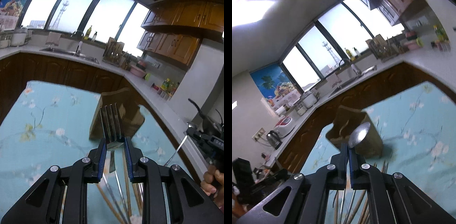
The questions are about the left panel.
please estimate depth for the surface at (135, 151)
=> About 95 mm.
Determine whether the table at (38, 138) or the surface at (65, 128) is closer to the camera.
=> The table at (38, 138) is nearer the lens.
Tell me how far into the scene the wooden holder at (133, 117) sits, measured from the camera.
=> It's 359 mm away.
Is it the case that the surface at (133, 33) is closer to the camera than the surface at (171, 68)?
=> no
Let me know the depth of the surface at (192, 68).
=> It's roughly 744 mm from the lens.
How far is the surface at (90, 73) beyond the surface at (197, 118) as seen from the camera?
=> Around 514 mm, I think.
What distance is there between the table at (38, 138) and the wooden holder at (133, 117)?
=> Close to 316 mm.
